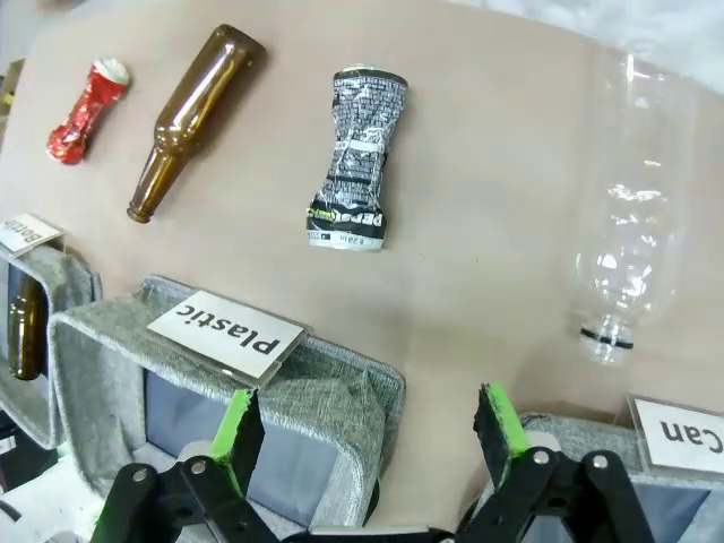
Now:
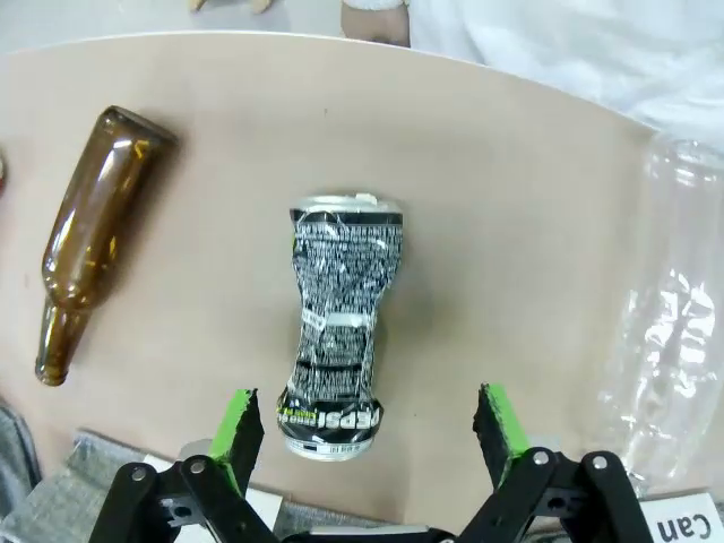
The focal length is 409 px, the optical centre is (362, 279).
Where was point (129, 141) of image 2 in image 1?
[232, 45]
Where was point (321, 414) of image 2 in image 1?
[338, 214]
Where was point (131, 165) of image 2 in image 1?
[231, 60]
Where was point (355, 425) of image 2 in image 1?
[361, 221]
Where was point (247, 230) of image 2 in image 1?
[307, 108]
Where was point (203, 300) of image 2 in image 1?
[269, 157]
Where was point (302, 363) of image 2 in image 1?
[329, 177]
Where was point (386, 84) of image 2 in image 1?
[408, 15]
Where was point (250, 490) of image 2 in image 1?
[278, 321]
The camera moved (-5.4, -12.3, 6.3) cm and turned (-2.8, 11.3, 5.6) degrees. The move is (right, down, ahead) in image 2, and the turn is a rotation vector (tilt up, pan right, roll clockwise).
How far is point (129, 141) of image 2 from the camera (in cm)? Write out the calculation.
Same point in image 1: (232, 45)
Lens distortion: too large to triangulate
Depth by eye: about 19.5 cm
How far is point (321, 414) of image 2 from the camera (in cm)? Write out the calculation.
Same point in image 1: (338, 214)
Lens distortion: small
Without the rotation = (338, 214) rotated by (2.8, -11.3, -5.6) degrees = (247, 198)
Shift in y = 198 - 414 = -216 px
Pixels from centre = 198 - 279 = -81 px
Depth = (focal length * move down - pixels from centre * move ahead) / shift = (409 * (-12.3) - (-81) * 6.3) / (-216) = (-5030.7 - (-510.3)) / (-216) = -4520.4 / (-216) = 20.9 cm
